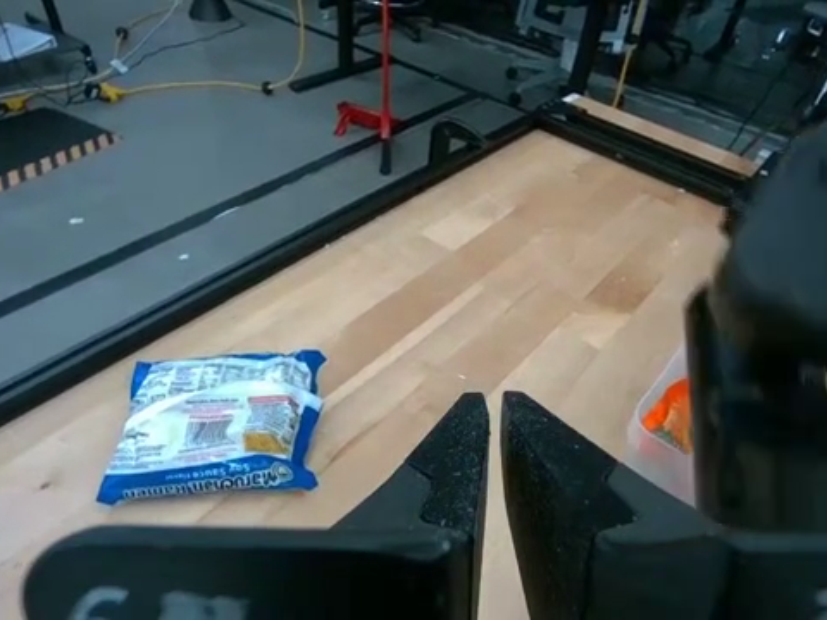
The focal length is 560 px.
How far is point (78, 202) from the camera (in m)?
1.81
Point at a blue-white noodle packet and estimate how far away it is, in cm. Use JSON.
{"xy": [223, 410], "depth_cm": 37.1}
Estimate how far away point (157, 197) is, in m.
1.88
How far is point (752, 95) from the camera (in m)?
3.15
